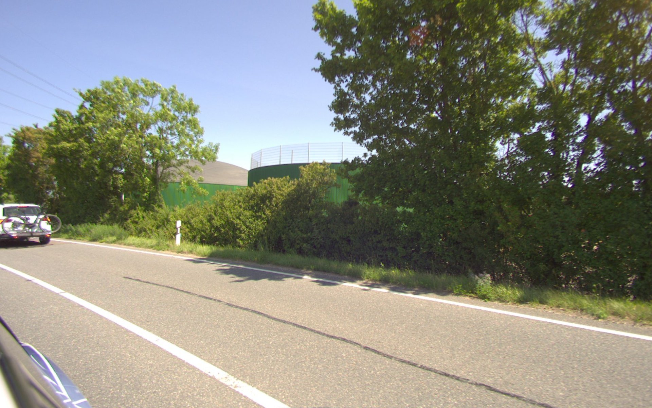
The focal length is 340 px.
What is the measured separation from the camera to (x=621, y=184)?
20.0 feet

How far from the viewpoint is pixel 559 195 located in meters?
6.64

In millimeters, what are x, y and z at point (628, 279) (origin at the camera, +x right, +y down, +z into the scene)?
(5146, 1244, 5680)

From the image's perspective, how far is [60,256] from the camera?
10570 millimetres

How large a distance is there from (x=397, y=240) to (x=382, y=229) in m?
0.47

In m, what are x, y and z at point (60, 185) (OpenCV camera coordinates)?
(-16.46, -1.05, 21.40)

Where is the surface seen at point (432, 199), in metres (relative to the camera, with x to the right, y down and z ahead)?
(2.78, -0.07, 8.40)

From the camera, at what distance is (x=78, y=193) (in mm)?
20229

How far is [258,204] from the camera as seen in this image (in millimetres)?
12413

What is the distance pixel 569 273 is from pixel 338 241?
543 centimetres

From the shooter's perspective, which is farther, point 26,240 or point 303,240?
point 26,240

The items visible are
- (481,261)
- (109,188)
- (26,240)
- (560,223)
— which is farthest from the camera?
(109,188)

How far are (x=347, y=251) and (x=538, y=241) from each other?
4.52 m

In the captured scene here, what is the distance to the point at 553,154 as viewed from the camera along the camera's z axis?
670cm

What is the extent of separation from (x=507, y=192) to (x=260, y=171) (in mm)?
22210

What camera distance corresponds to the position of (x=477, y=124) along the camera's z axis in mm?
7845

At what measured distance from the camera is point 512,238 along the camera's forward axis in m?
6.96

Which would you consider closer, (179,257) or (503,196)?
(503,196)

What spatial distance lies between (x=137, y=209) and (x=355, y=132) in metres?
13.1

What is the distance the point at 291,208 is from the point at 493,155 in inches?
245

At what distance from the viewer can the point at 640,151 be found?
19.2 ft

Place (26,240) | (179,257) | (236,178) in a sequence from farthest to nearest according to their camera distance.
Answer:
(236,178)
(26,240)
(179,257)

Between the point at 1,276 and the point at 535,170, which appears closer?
the point at 535,170
